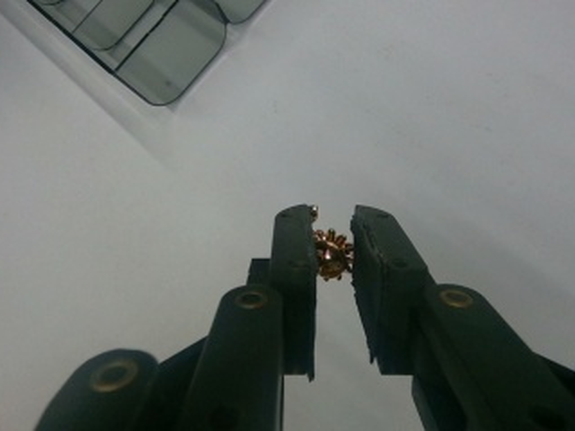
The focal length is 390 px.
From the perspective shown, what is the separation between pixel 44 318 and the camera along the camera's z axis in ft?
0.691

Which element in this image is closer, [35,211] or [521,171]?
[521,171]

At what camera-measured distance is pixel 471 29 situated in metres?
0.184

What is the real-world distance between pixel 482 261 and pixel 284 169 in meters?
0.098

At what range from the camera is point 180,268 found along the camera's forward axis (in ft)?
0.645

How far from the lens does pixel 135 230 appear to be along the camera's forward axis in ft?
0.681

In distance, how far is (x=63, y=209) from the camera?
22.2 centimetres

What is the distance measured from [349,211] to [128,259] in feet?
0.383

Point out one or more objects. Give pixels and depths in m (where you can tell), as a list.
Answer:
- small brass-coloured toothed gear (331, 254)
- box (146, 42): 0.231 m

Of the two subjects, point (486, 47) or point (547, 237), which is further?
point (486, 47)

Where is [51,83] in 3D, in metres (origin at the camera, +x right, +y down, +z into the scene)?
(-0.147, -0.082, 0.245)

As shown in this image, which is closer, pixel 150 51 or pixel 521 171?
pixel 521 171

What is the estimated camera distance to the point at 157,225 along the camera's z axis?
0.205 metres

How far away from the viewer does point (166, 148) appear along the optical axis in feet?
0.701

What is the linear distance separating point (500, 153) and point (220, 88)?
0.471ft

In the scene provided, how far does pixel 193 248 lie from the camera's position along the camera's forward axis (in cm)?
19.7

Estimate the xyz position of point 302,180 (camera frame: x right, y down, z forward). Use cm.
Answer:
(0.8, -1.7, 19.0)

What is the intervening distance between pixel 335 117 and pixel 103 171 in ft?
0.433
